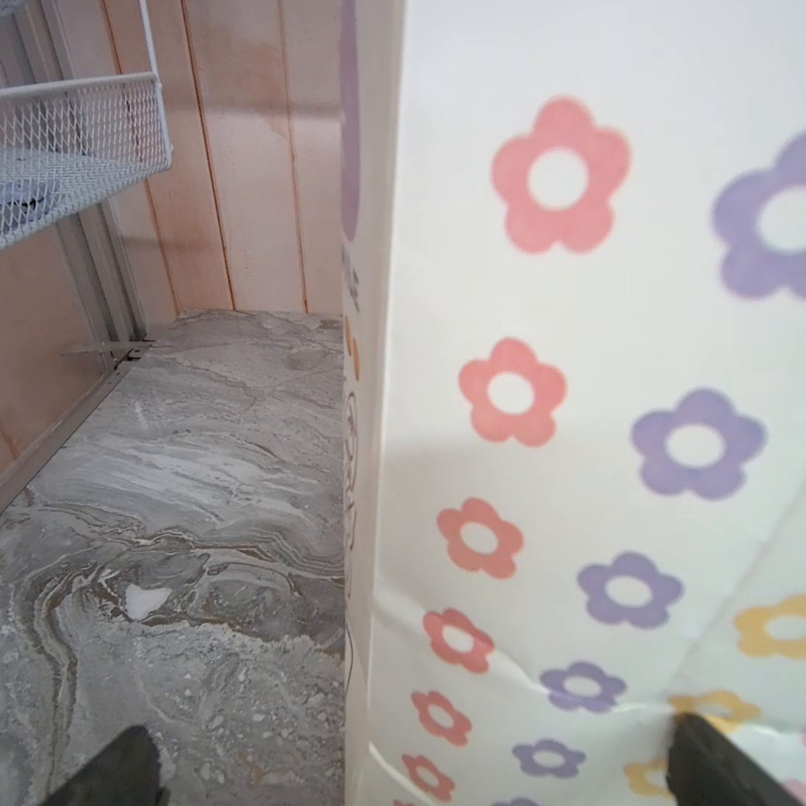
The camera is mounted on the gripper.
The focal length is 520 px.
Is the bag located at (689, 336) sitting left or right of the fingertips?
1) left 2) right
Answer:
2)
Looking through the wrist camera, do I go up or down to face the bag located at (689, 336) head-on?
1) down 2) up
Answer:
2)
